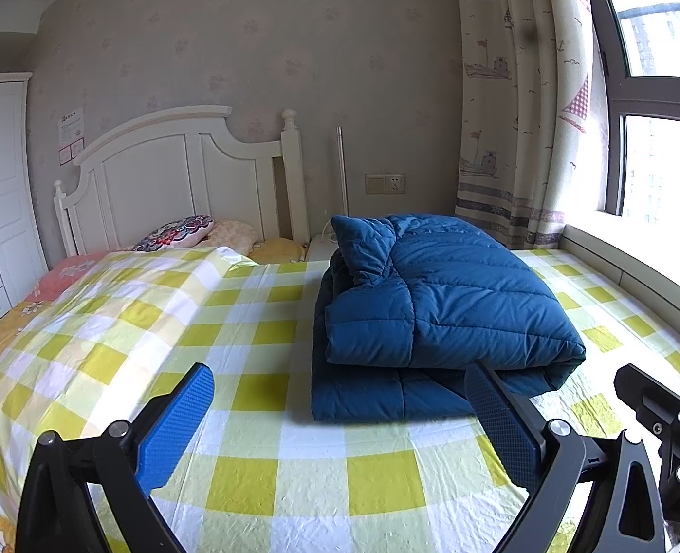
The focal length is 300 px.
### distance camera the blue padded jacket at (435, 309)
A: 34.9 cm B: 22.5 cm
B

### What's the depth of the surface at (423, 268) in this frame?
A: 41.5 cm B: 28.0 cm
B

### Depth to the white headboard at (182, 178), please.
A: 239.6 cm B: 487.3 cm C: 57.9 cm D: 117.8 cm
D

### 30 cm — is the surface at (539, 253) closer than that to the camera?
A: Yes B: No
B

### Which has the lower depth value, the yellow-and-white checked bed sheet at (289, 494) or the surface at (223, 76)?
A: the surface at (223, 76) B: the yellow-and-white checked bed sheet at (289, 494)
B

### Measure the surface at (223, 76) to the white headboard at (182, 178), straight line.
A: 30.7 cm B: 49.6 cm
B

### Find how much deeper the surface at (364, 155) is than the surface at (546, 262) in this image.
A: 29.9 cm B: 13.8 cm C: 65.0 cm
C

